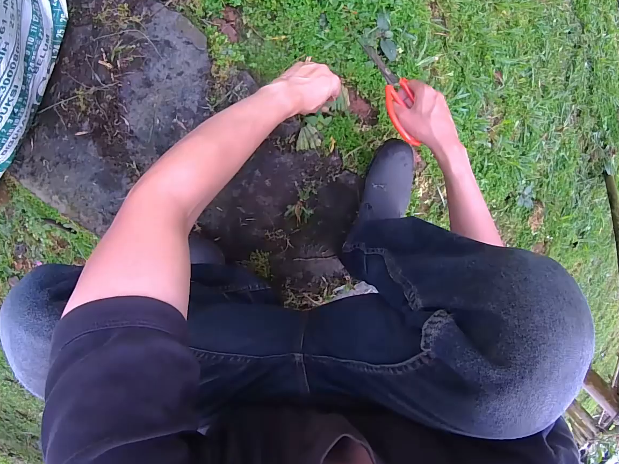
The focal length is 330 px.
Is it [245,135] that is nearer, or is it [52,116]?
[245,135]

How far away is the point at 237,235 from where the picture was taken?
569 millimetres

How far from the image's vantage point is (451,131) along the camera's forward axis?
414 mm

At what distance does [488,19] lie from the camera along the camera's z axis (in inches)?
22.94

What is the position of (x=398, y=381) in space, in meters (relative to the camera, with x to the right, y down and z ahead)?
(0.076, 0.126, 0.252)

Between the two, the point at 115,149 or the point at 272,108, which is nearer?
the point at 272,108

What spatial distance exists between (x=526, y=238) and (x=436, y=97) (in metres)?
0.708

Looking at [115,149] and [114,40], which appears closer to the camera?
[114,40]

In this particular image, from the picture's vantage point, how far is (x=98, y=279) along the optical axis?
0.635 ft

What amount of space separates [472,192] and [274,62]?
370 millimetres

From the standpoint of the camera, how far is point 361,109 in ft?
1.920

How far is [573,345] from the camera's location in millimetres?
144

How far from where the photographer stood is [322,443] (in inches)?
8.63

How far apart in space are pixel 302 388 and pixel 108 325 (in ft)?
0.819

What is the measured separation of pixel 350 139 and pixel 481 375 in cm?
48.6

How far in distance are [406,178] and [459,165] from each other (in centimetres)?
16.3

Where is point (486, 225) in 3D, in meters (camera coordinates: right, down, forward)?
(0.232, -0.005, 0.388)

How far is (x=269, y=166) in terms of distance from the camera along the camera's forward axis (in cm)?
52.7

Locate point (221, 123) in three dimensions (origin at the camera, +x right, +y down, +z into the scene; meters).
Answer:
(-0.091, -0.112, 0.322)

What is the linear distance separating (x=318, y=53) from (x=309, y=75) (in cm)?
9.3

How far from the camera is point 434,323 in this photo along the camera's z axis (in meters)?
0.204
